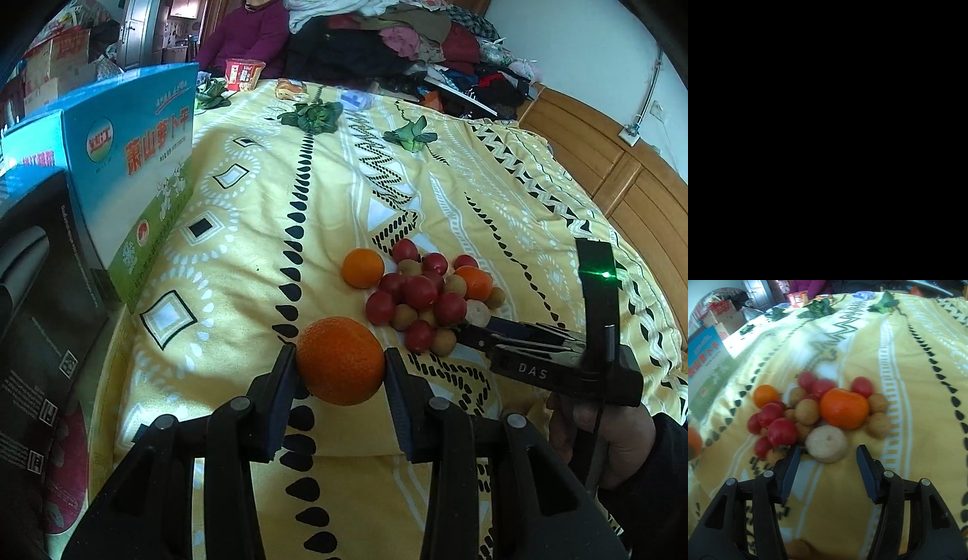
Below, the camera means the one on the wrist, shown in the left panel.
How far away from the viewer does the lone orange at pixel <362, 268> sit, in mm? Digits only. 226
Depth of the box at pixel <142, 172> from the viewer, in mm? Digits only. 134
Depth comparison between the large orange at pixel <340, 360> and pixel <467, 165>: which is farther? pixel <467, 165>
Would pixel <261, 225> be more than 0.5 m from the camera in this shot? No.
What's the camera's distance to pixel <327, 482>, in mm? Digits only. 119
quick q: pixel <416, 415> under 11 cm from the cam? Yes.
